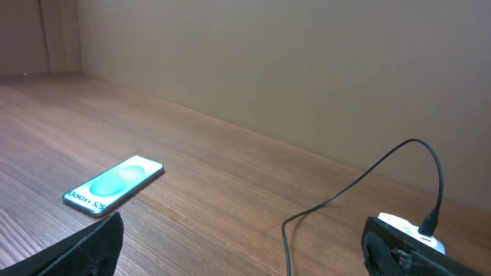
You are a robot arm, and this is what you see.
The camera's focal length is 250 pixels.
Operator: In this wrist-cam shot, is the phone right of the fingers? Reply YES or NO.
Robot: NO.
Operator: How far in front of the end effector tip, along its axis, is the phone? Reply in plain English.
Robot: In the pointing direction, the distance still to close between the jaws and the phone is 0.21m.
